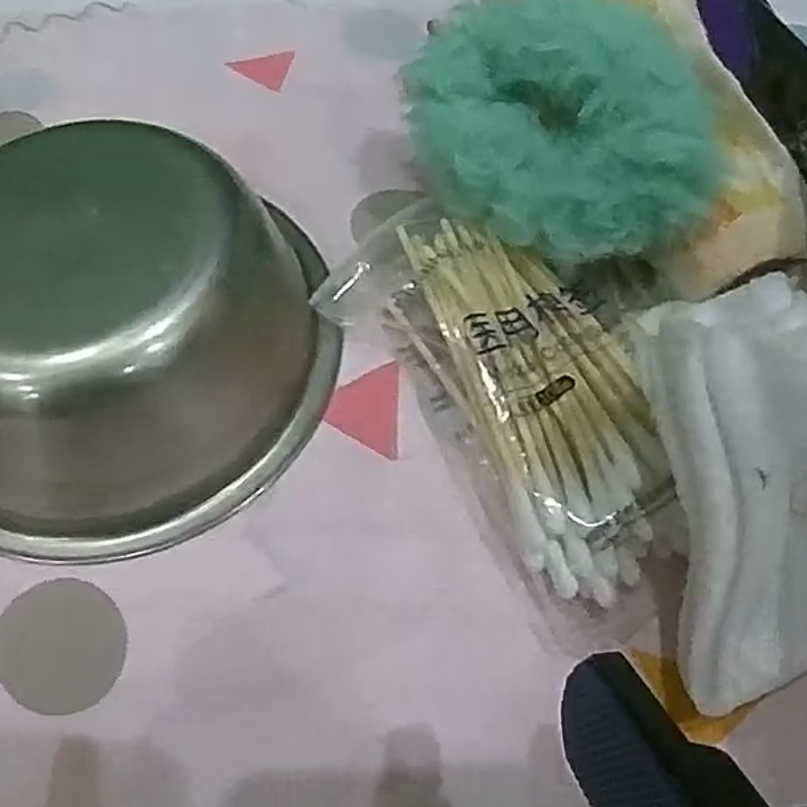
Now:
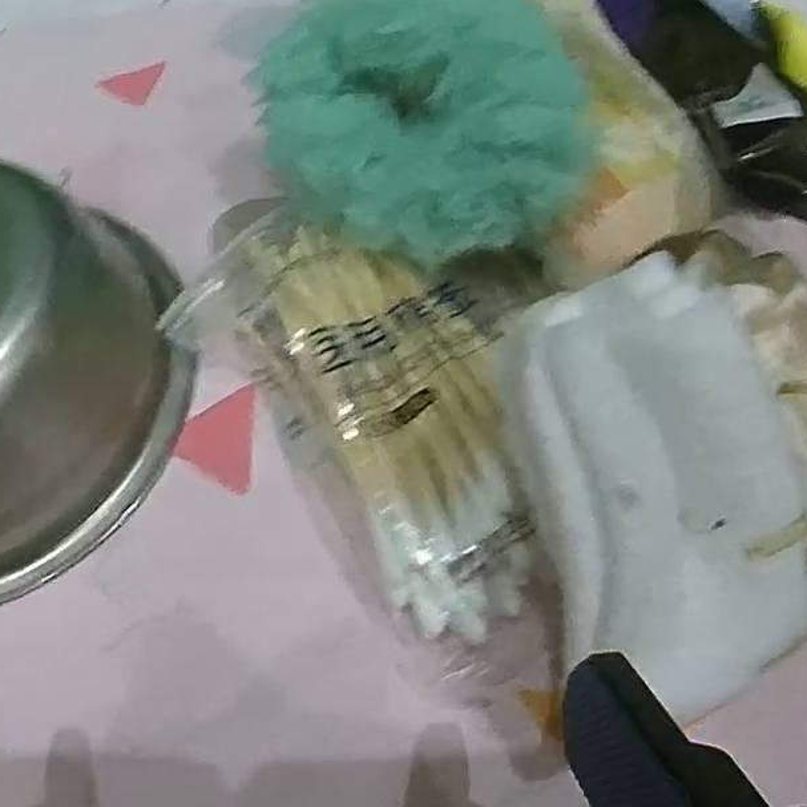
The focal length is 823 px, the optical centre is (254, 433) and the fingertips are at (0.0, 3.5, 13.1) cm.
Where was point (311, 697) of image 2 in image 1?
[453, 652]
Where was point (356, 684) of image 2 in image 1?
[494, 640]
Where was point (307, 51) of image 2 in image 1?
[463, 58]
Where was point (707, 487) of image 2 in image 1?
out of view
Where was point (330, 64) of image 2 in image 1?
[484, 72]
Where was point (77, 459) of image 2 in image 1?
[235, 418]
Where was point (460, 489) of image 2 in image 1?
[596, 468]
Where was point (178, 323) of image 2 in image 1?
[331, 299]
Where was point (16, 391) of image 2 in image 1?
[186, 350]
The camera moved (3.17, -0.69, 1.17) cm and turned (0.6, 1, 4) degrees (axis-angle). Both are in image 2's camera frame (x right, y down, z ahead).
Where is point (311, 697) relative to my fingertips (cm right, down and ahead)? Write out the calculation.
In image 1: (453, 652)
Lens distortion: small
Without the rotation = (453, 652) rotated by (-0.6, -1, -4) degrees = (453, 646)
Shift in x = 453 − 311 = 142 px
Pixels from centre = 453 − 254 = 199 px
Depth = (focal length × move right − pixels from centre × move ahead) / shift = (823 × 3.17 − 199 × 1.17) / 142 = (2608.91 − 232.83) / 142 = 2376.08 / 142 = 16.7 cm
Right of the camera ≈ 1.2 cm
Down from the camera ≈ 5.6 cm
From the fingertips = (right, down, depth) − fingertips = (1.2, 5.6, 16.7) − (0.0, 3.5, 13.1) = (1.2, 2.1, 3.6) cm
Would closing now pinch that exact spot? no
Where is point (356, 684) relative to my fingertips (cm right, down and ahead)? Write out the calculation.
In image 1: (494, 640)
Lens distortion: too large to triangulate
Depth by eye ≈ 15.9 cm
Right of the camera ≈ 2.1 cm
Down from the camera ≈ 5.0 cm
From the fingertips = (right, down, depth) − fingertips = (2.1, 5.0, 15.9) − (0.0, 3.5, 13.1) = (2.1, 1.5, 2.8) cm
Would closing now pinch that exact spot? no
